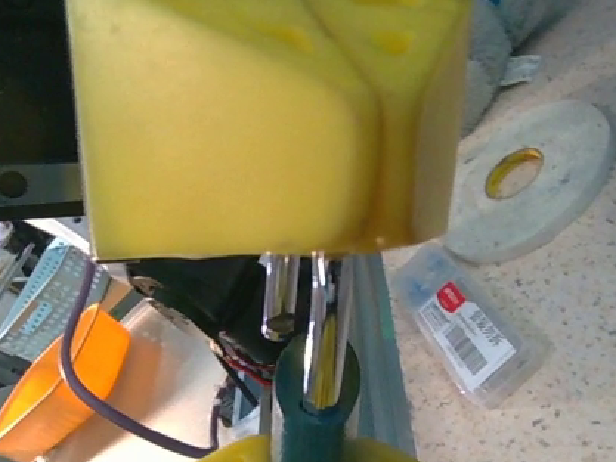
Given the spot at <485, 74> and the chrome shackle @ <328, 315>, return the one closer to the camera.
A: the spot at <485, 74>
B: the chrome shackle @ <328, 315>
B: the chrome shackle @ <328, 315>
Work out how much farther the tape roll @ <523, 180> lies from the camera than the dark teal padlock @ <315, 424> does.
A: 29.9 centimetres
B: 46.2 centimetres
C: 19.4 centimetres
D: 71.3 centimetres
A: 29.9 centimetres
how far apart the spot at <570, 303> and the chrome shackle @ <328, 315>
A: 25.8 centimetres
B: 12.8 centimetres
A: 25.8 centimetres
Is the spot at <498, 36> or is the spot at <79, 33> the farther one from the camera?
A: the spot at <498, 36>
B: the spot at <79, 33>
A: the spot at <498, 36>
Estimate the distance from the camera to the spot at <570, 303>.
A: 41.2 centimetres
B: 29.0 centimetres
B: 29.0 centimetres
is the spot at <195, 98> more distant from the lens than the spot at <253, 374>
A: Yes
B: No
B: No
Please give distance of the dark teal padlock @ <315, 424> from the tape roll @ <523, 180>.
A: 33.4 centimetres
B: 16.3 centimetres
A: 33.4 centimetres
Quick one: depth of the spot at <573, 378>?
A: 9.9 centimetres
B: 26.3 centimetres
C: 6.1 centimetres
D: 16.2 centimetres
B: 26.3 centimetres
